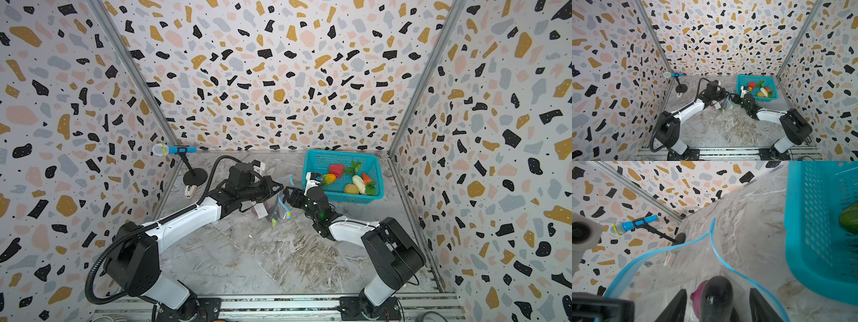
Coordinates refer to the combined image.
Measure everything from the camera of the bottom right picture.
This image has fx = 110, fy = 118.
Right now, the dark aubergine at (716, 303) is 1.5 in from the gripper tips.
